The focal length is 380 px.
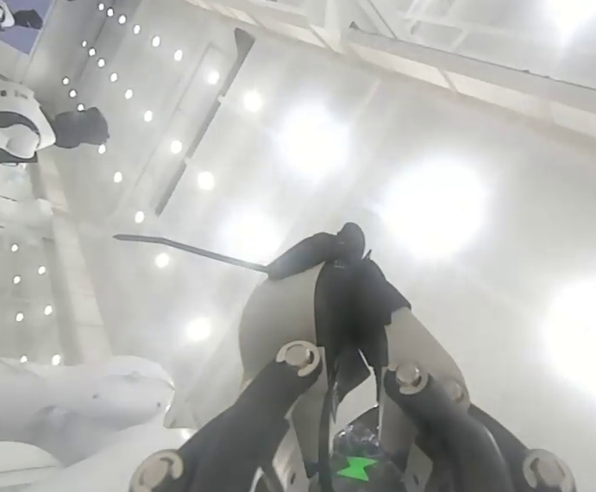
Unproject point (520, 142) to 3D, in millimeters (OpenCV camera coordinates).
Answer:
(1627, -744, 2612)

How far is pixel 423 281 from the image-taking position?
2827mm

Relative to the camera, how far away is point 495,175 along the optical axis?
267.0 centimetres

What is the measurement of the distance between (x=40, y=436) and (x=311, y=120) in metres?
4.159

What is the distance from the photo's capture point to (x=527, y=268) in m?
2.314

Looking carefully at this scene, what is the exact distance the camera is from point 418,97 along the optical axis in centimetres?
343.0

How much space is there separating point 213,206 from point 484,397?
3.933m

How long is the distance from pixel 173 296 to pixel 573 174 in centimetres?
440.2

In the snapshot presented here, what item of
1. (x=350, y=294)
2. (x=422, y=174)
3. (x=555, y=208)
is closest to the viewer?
(x=350, y=294)

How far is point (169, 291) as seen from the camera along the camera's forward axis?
5.152m

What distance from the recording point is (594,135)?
216.9 centimetres

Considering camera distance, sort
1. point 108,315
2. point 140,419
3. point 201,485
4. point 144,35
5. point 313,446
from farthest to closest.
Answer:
point 144,35, point 108,315, point 140,419, point 313,446, point 201,485

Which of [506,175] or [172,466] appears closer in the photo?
[172,466]

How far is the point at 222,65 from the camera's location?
5787 mm

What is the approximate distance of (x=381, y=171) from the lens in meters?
3.462

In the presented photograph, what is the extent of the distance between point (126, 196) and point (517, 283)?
5.793m

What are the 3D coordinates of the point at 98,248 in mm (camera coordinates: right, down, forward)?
(-2910, 79, 6458)

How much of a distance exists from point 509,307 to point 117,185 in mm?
6131

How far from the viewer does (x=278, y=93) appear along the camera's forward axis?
4.894 meters

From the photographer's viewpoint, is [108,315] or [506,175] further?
[108,315]

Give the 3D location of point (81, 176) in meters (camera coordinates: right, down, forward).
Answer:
(-3.638, -1.154, 7.593)

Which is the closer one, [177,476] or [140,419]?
[177,476]

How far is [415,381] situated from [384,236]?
3.164 metres
